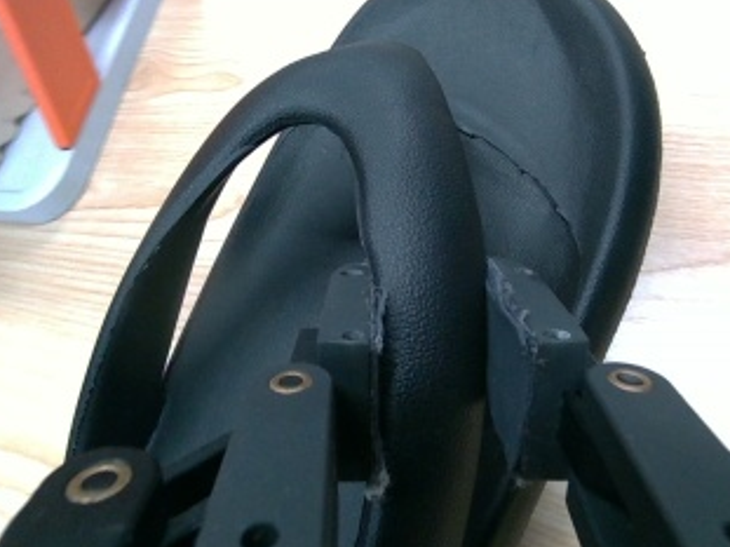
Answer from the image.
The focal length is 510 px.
Q: How far is the spot at x=660, y=386 located from the spot at x=667, y=118? Use inches.
A: 5.3
Q: How much greater is the camera distance to the spot at x=703, y=367 than to the spot at x=660, y=386? Use inches.
A: 2.8
Q: Which is the more faraway one, the spot at x=667, y=118 or the spot at x=404, y=78?
A: spot at x=667, y=118
Q: Give the 3D distance separating the spot at x=404, y=78 and the spot at x=656, y=144. Use inches.
A: 2.3
Q: What's the camera depth reading for the spot at x=656, y=144? Use inches.
A: 4.4
